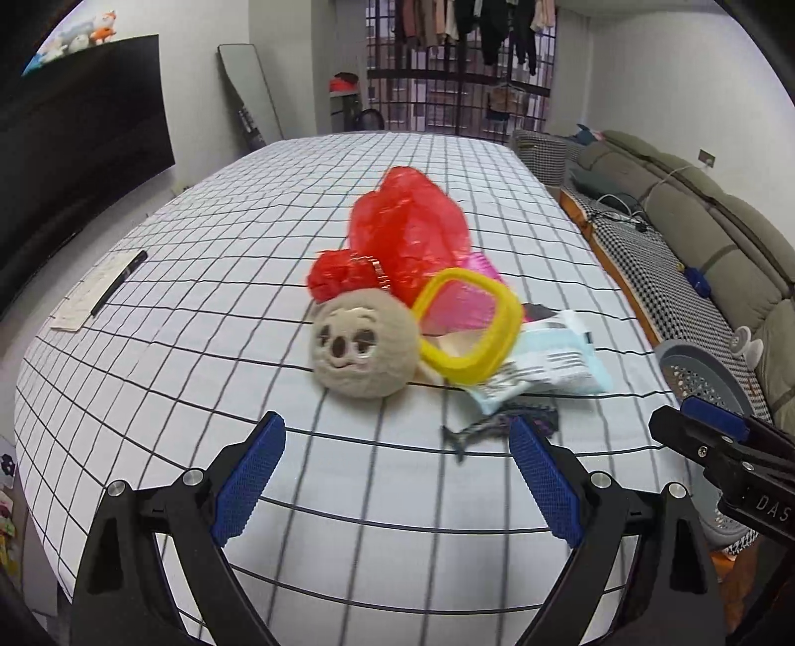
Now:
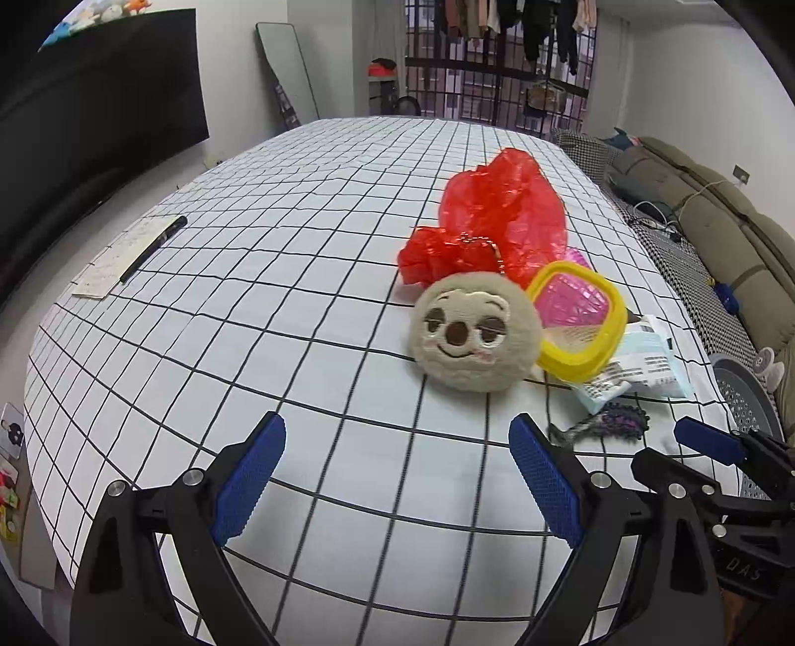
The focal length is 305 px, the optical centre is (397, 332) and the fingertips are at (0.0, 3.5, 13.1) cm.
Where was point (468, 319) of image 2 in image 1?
[347, 333]
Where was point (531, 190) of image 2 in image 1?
[420, 204]
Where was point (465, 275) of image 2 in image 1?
[351, 292]
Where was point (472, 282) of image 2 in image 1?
[354, 299]
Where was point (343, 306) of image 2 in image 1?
[266, 328]
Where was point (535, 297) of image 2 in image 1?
[427, 305]
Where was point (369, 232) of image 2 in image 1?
[298, 256]
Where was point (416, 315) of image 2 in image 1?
[314, 332]
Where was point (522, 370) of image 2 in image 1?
[396, 377]
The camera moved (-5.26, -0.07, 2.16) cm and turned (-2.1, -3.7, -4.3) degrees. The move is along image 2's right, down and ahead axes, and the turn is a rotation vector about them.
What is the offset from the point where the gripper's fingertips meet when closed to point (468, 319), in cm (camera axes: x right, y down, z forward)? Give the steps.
In image 1: (347, 333)
Lens distortion: small
With the camera's turn undone = (347, 333) rotated by (2.1, 3.7, 4.3) degrees = (367, 319)
Disparity in x = 367 - 468 = -101 px
Pixels from centre = 367 - 397 = -30 px
Depth = (focal length × move right - pixels from centre × move ahead) / disparity = (305 × (-5.26) - (-30) × 2.16) / (-101) = (-1604.3 - (-64.8)) / (-101) = -1539.5 / (-101) = 15.2 cm
Right of the camera = (x - centre x) × depth / focal length = (468 - 397) × 15.2 / 305 = 3.5 cm
Down from the camera = (y - centre y) × depth / focal length = (319 - 332) × 15.2 / 305 = -0.6 cm
From the fingertips = (right, down, depth) - fingertips = (3.5, -0.6, 15.2) - (0.0, 3.5, 13.1) = (3.5, -4.1, 2.1) cm
Is that point where the fingertips would close? no
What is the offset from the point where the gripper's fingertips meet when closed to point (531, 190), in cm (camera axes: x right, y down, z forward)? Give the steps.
In image 1: (420, 204)
Lens distortion: too large to triangulate
Depth ≈ 15.7 cm
Right of the camera ≈ 8.1 cm
Down from the camera ≈ -8.6 cm
From the fingertips = (right, down, depth) - fingertips = (8.1, -8.6, 15.7) - (0.0, 3.5, 13.1) = (8.1, -12.1, 2.6) cm
Is that point where the fingertips would close? no
